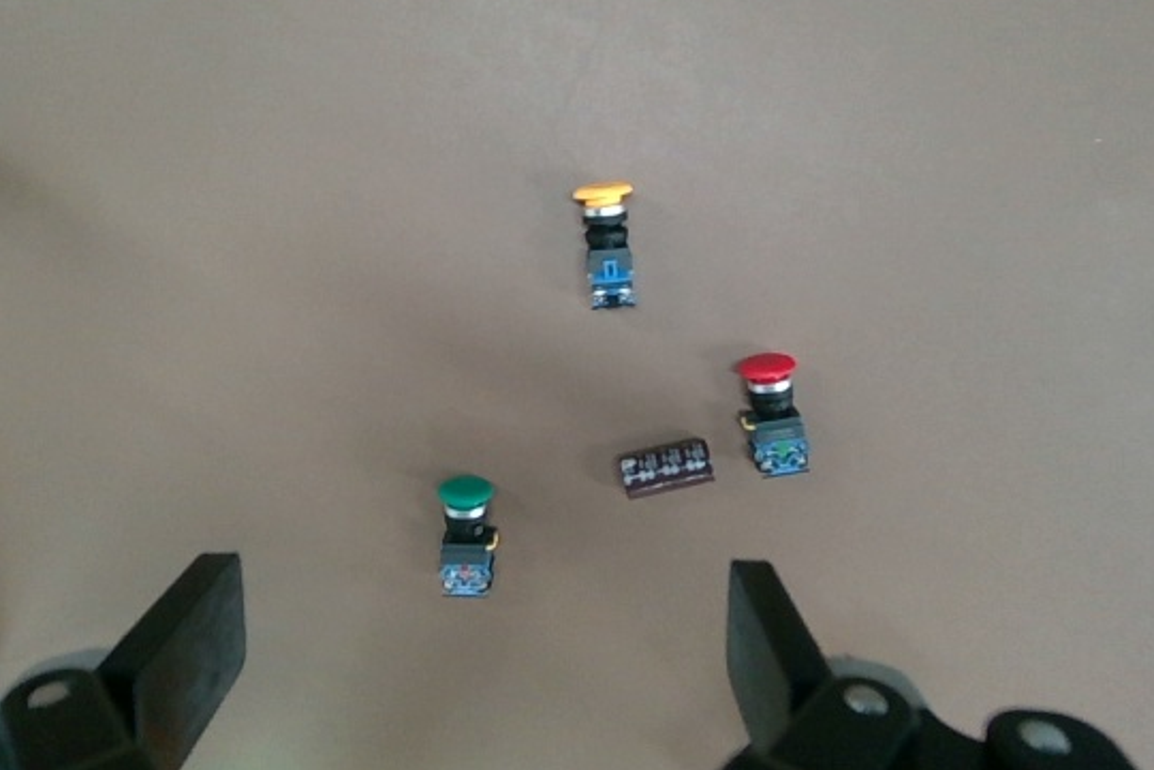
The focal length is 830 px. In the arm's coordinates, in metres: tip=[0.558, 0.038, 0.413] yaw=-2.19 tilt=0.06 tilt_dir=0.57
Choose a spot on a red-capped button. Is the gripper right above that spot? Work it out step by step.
Red-capped button: at (763, 371)
Going straight down, the gripper lands at: (560, 309)
Error right in the picture ≈ 0.136 m
Error up in the picture ≈ -0.041 m
Picture right, in the arm's axes = (cos(yaw), sin(yaw)) = (cos(-2.19), sin(-2.19)) = (-0.580, -0.814)
Picture up, in the arm's axes = (-sin(yaw), cos(yaw)) = (0.814, -0.580)
Move = error right × picture right + error up × picture up = 0.136 × (-0.580, -0.814) + (-0.041) × (0.814, -0.580) = (-0.112, -0.087) m
Goal = tip + move = (0.558, 0.038) + (-0.112, -0.087) = (0.446, -0.049) m
Length of the move = √((-0.112)² + (-0.087)²) = 0.142 m
Lined up (within 0.02 m)? 0.142 ≥ 0.02, so no
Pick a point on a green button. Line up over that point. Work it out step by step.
Green button: at (469, 490)
Going straight down, the gripper lands at: (560, 309)
Error right in the picture ≈ -0.065 m
Error up in the picture ≈ -0.125 m
Picture right, in the arm's axes = (cos(yaw), sin(yaw)) = (cos(-2.19), sin(-2.19)) = (-0.580, -0.814)
Picture up, in the arm's axes = (-sin(yaw), cos(yaw)) = (0.814, -0.580)
Move = error right × picture right + error up × picture up = -0.065 × (-0.580, -0.814) + (-0.125) × (0.814, -0.580) = (-0.064, 0.125) m
Goal = tip + move = (0.558, 0.038) + (-0.064, 0.125) = (0.494, 0.163) m
Length of the move = √((-0.064)² + 0.125²) = 0.140 m
Already lined up (within 0.02 m)? 0.140 ≥ 0.02, so no
